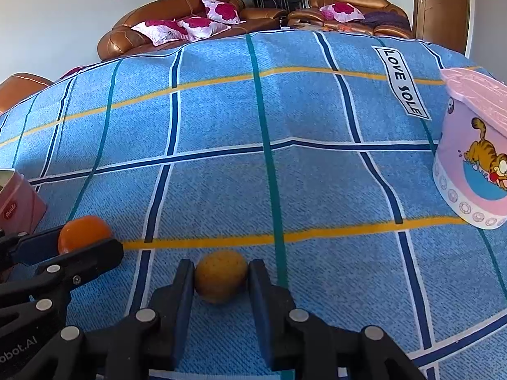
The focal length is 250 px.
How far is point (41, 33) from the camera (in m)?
1.42
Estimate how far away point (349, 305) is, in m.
0.10
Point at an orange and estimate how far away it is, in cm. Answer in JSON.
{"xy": [84, 231], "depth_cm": 13.3}
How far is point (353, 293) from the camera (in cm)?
10.7
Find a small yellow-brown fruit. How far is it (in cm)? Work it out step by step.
Location: (221, 272)
Edges: (205, 300), (233, 250)
Apparent size = sqrt((233 - 205)^2 + (300 - 250)^2) = 57 px
Actual size: about 2.7 cm
Distance = focal length * actual size / apparent size = 250 * 2.7 / 57 = 11.8 cm
